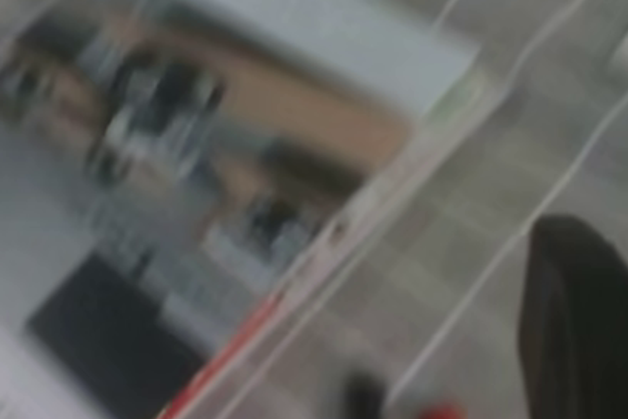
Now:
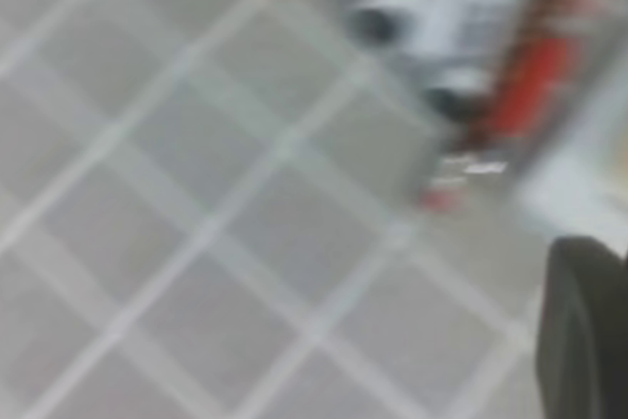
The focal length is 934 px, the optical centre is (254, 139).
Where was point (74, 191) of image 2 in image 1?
out of view
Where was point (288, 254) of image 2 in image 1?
out of view
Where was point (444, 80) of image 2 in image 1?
out of view
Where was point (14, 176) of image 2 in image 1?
out of view
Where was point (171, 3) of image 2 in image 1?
out of view
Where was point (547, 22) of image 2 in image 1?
out of view
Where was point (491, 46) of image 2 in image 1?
out of view
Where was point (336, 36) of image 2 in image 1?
out of view
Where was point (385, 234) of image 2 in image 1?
out of view
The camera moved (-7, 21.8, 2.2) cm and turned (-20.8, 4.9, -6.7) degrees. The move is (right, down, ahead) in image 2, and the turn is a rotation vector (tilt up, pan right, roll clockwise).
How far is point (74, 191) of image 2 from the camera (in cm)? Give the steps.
Match in image 1: out of view, so can't triangulate
Depth: about 31.0 cm
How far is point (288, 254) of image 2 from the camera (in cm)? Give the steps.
Match in image 1: out of view, so can't triangulate
Depth: about 30.3 cm
